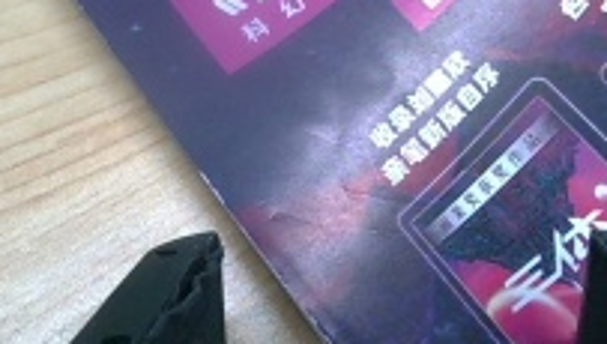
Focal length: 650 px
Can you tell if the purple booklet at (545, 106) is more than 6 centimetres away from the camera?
yep
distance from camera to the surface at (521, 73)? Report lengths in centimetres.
11.1 centimetres
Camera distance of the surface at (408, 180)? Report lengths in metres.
0.104 metres
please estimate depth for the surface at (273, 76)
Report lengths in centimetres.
11.9 centimetres
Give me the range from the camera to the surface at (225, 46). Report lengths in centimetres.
13.3 centimetres
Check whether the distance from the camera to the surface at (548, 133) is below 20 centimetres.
yep
